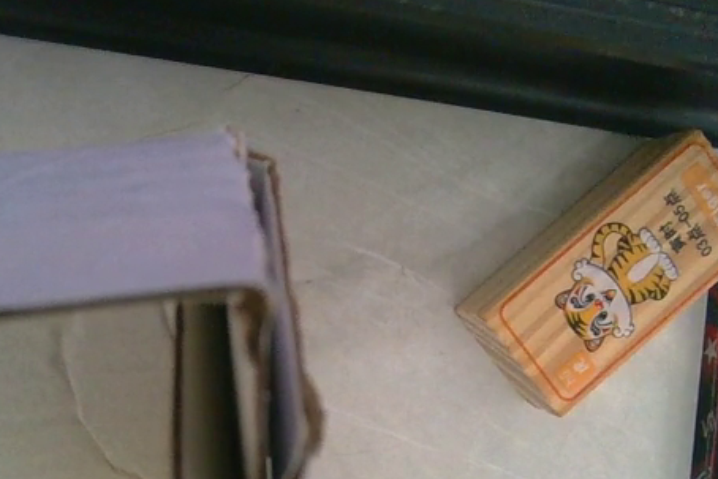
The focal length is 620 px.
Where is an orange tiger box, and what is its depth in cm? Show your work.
Location: (668, 223)
Endpoints: (567, 212), (663, 323)
Size in the image = √((663 - 567)² + (323 - 212)²) = 147 px
True size ≈ 3.1 cm
Distance from the camera = focal length × true size / size in the image = 620 × 3.1 / 147 = 13.1 cm
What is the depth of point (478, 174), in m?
0.136
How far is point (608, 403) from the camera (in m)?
0.146
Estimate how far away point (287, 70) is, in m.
0.126
